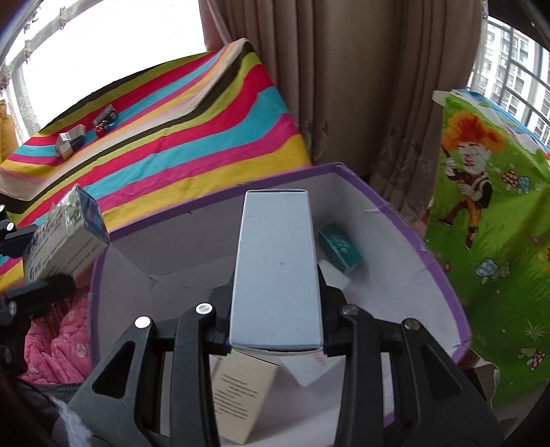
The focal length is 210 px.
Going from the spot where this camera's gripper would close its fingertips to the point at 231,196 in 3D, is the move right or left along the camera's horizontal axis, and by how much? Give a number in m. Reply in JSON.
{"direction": "left", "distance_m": 0.049}

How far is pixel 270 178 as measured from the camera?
0.728ft

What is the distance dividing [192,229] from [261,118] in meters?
0.190

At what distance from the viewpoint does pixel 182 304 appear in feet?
0.777

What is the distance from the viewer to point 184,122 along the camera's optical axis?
1.189 ft

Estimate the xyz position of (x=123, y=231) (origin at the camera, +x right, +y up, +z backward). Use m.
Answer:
(-0.168, -0.016, -0.187)

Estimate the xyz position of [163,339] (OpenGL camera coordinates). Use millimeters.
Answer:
(-44, -47, -63)

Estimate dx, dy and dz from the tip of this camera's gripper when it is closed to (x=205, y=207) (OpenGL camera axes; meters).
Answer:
(-0.076, 0.046, -0.082)

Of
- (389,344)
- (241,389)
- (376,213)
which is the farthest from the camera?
(376,213)

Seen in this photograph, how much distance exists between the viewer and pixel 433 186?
1.936 ft

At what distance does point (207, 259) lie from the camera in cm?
27.0

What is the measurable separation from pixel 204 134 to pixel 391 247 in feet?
1.031

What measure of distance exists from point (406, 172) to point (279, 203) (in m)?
0.795

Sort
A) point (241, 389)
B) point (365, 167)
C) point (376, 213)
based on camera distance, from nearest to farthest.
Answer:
point (241, 389) → point (376, 213) → point (365, 167)

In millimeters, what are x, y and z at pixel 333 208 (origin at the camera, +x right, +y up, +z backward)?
(74, 12, -274)

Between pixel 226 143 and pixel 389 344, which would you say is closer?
pixel 389 344

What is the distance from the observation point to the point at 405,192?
30.35 inches

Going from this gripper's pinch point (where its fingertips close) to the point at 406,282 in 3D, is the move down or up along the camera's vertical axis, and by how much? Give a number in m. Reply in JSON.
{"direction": "down", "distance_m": 0.031}

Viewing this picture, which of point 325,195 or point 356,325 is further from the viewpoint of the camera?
point 325,195

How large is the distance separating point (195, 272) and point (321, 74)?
607 mm

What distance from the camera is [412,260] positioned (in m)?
0.171

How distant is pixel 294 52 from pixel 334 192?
469mm

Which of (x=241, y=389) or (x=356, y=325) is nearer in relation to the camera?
(x=356, y=325)

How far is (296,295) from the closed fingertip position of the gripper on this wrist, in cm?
4.9

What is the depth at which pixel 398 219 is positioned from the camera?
0.182 meters

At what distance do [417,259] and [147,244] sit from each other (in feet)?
0.933

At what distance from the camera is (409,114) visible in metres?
0.582
